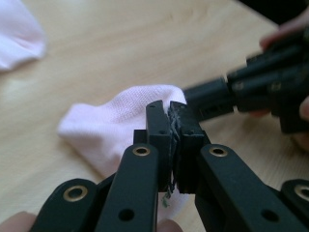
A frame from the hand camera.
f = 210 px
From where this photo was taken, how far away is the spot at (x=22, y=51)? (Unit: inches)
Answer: 6.2 in.
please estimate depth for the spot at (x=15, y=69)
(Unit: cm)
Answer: The spot at (x=15, y=69) sits about 15.4 cm away.
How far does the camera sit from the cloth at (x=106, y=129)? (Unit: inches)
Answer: Its depth is about 4.5 in.
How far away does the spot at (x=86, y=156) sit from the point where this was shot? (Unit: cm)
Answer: About 11.9 cm from the camera.
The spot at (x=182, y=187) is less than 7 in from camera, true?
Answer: Yes
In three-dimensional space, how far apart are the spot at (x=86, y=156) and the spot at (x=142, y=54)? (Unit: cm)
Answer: ~13.0 cm
